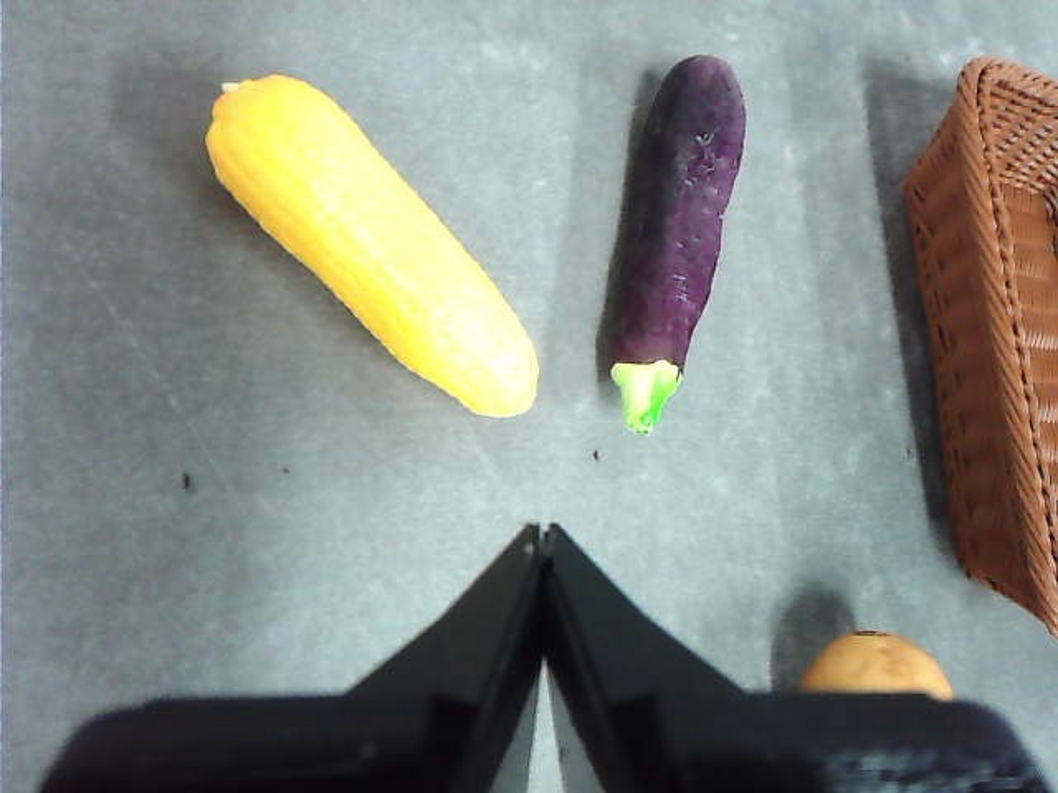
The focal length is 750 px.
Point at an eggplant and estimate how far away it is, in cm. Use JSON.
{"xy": [688, 152], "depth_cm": 31.0}
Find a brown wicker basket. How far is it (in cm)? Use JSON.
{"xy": [982, 182], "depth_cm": 35.8}
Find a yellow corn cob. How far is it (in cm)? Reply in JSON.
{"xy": [295, 161], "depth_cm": 22.3}
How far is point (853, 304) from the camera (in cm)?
39.1
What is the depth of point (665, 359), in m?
0.285
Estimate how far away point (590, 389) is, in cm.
30.4
